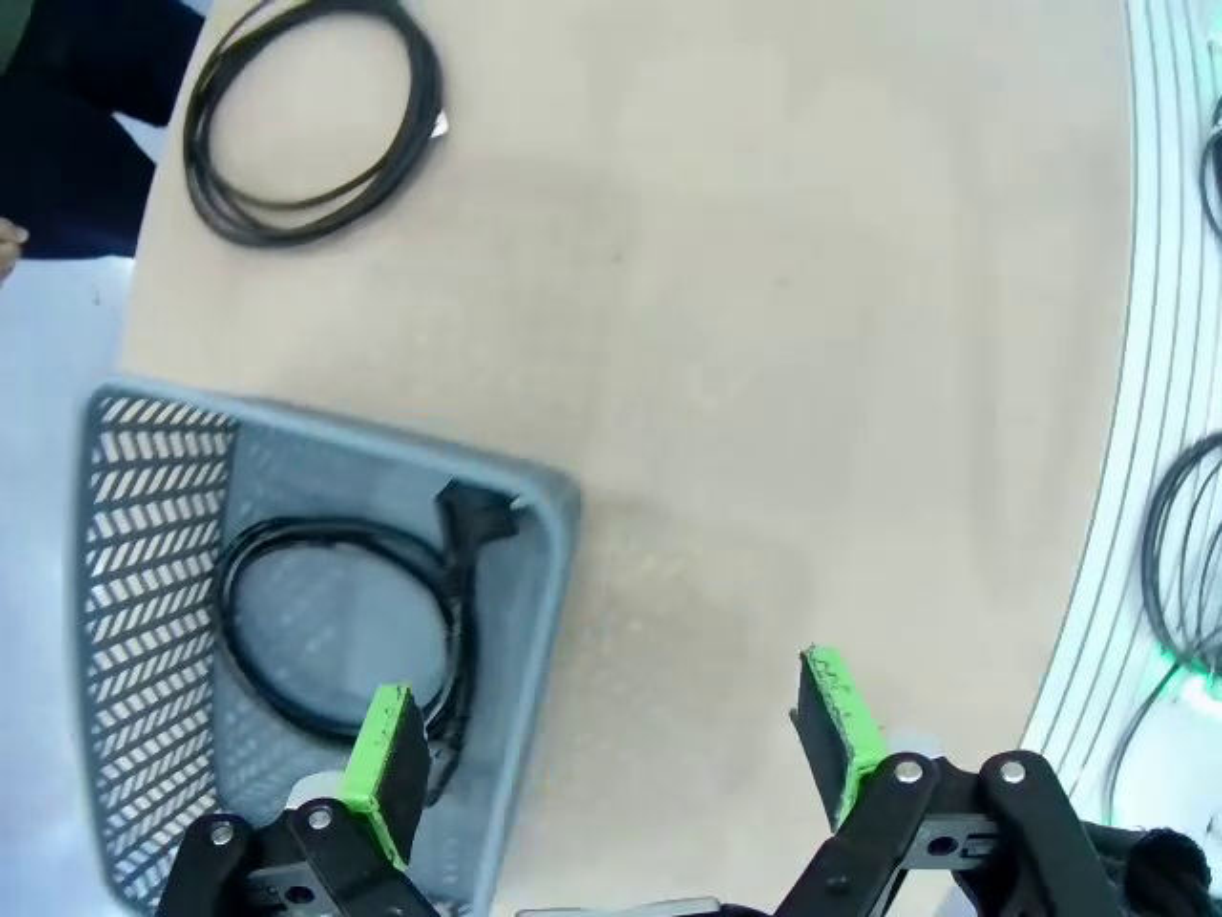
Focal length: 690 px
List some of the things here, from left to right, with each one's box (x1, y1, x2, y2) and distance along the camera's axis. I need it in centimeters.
1. gray plastic basket: [73, 380, 579, 915]; 32.9 cm
2. coiled black cable: [183, 0, 443, 248]; 34.3 cm
3. coiled black cable: [212, 481, 516, 806]; 33.7 cm
4. coiled black cable: [1102, 432, 1222, 821]; 45.6 cm

